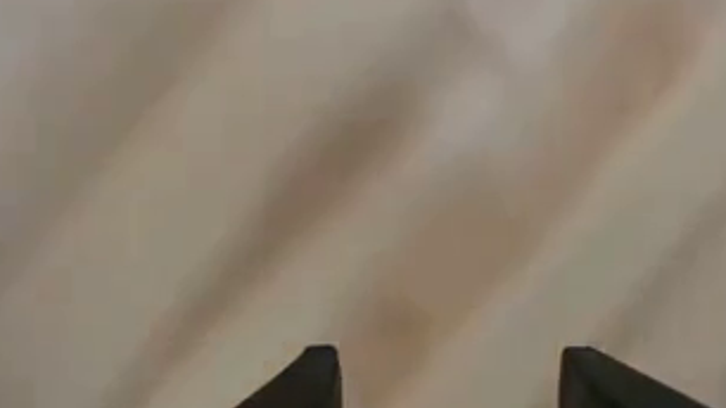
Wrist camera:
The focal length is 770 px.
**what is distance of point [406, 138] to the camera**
Depth: 28.0 cm.

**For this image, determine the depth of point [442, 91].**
Approximately 27.9 cm.

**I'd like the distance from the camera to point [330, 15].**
It's about 27.3 cm away.

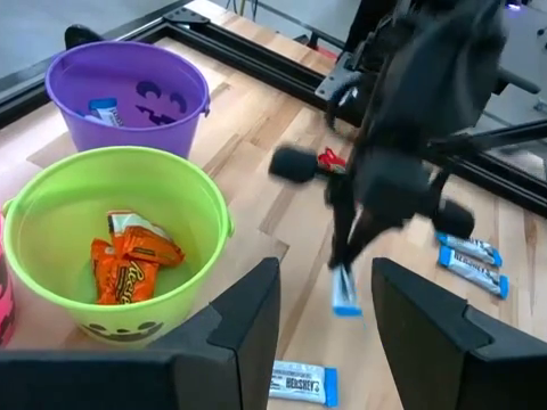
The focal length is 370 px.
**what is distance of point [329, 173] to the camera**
Depth: 33.2 cm.

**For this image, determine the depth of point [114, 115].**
Approximately 43.6 cm.

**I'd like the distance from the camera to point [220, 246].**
It's about 27.1 cm away.

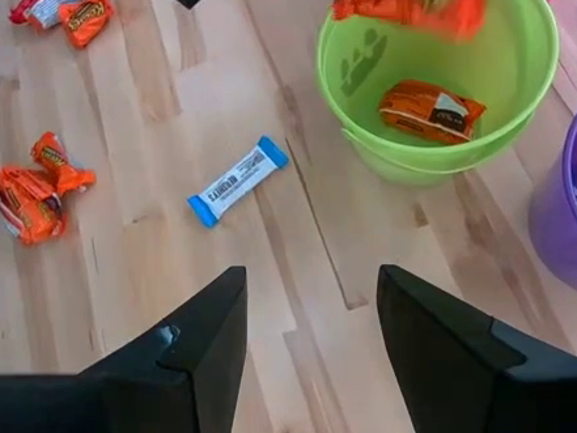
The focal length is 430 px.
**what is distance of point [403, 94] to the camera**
Depth: 36.0 cm.

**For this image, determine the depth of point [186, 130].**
Approximately 42.2 cm.

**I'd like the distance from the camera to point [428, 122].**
It's about 34.6 cm away.

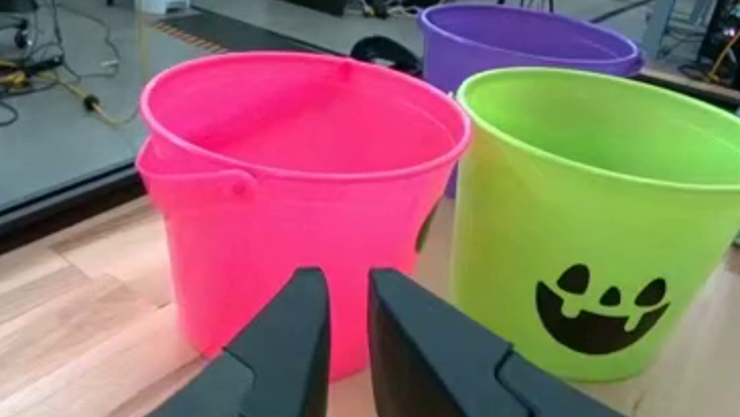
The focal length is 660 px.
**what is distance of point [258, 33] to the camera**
Depth: 384.7 cm.

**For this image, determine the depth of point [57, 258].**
Approximately 34.9 cm.

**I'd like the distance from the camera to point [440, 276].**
It's about 39.2 cm away.

